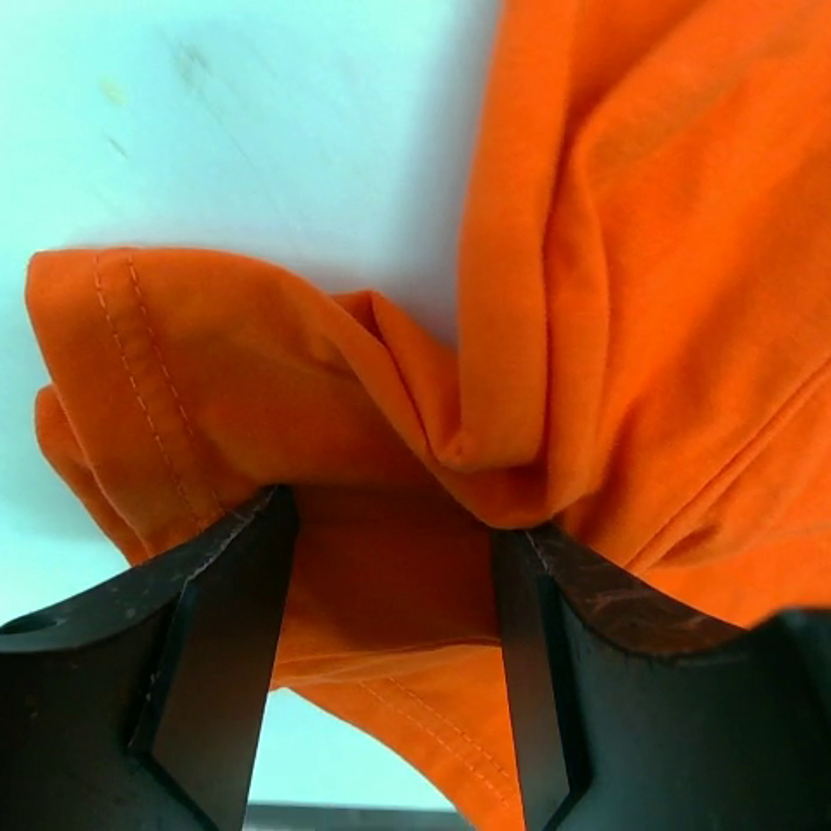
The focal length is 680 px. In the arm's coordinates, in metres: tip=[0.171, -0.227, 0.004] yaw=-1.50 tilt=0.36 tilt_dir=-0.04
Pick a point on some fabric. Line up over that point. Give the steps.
Fabric: pixel (712, 364)
Spot straight below the gripper: (388, 498)
Error right in the picture ≈ 0.060 m
Error up in the picture ≈ 0.037 m
Picture right, in the arm's axes = (cos(yaw), sin(yaw)) = (cos(-1.50), sin(-1.50)) = (0.071, -0.997)
Picture up, in the arm's axes = (-sin(yaw), cos(yaw)) = (0.997, 0.071)
Move = error right × picture right + error up × picture up = 0.060 × (0.071, -0.997) + 0.037 × (0.997, 0.071) = (0.041, -0.057) m
New position = tip + move = (0.171, -0.227) + (0.041, -0.057) = (0.212, -0.284) m
Length of the move = √(0.041² + (-0.057)²) = 0.070 m
Lined up before moving (within 0.02 m)? 0.070 ≥ 0.02, so no
